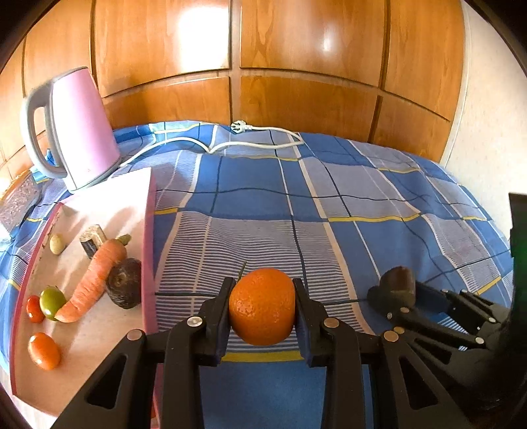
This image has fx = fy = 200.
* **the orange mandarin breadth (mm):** 31
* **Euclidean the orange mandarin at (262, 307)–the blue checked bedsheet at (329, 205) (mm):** 208
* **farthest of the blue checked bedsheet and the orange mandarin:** blue checked bedsheet
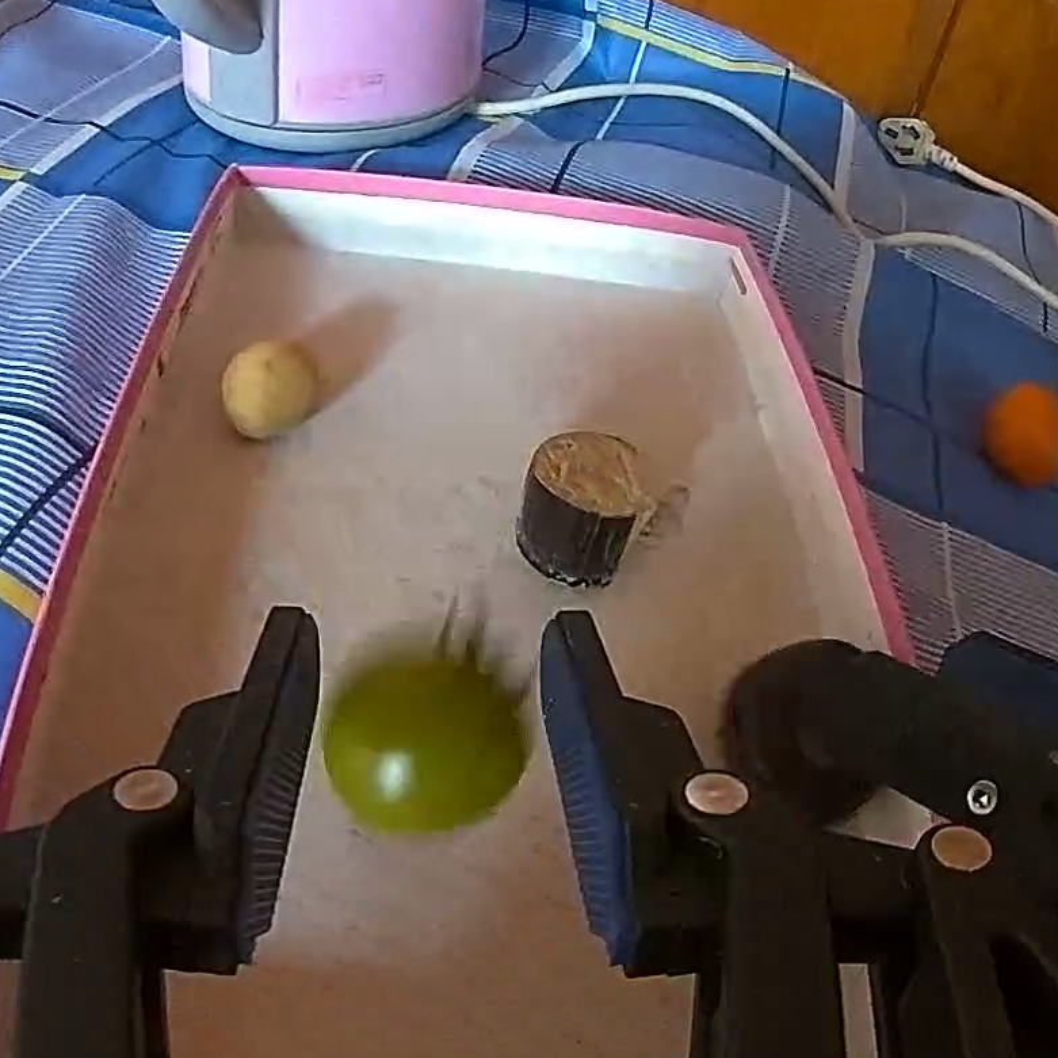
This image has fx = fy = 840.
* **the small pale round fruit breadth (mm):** 28
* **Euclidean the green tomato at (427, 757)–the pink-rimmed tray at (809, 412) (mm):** 155
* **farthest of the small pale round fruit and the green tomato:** small pale round fruit
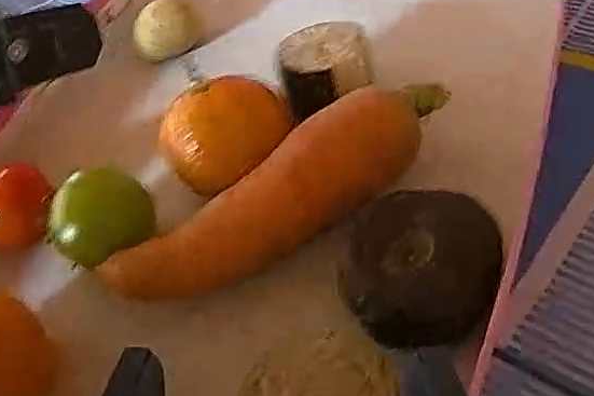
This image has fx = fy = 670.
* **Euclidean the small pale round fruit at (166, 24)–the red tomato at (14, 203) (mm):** 96
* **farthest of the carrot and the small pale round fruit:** small pale round fruit
